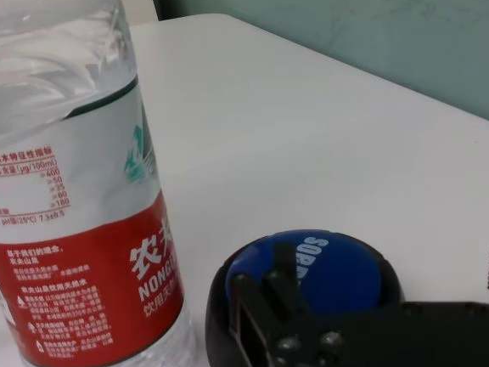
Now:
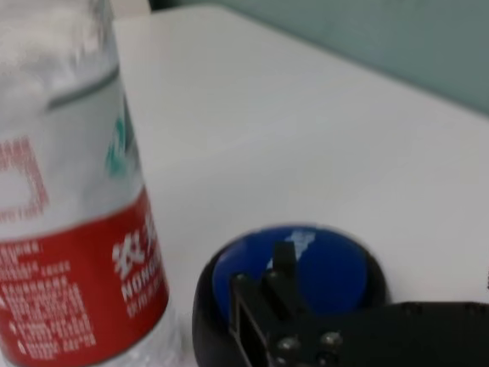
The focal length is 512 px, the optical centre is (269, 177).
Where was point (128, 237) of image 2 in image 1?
[145, 239]
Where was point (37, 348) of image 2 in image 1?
[55, 347]
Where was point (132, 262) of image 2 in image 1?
[149, 263]
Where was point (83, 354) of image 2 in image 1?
[101, 353]
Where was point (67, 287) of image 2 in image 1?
[86, 287]
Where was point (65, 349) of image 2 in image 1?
[83, 348]
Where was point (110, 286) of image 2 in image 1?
[128, 287]
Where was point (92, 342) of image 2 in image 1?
[110, 341]
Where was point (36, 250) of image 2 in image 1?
[56, 250]
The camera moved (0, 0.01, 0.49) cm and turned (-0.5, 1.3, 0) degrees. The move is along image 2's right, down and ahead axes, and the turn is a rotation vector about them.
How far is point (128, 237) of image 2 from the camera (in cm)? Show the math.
Match in image 1: (145, 239)
Lens distortion: small
Without the rotation = (145, 239) rotated by (0.5, -1.3, 0) degrees = (133, 235)
Shift in x = 133 − 128 = 5 px, too small to triangulate
Estimated depth ≈ 16.8 cm
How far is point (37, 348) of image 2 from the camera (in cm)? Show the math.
Match in image 1: (55, 347)
Lens distortion: small
Without the rotation = (55, 347) rotated by (0.5, -1.3, 0) degrees = (42, 344)
Shift in x = 42 − 37 = 5 px, too small to triangulate
Estimated depth ≈ 16.8 cm
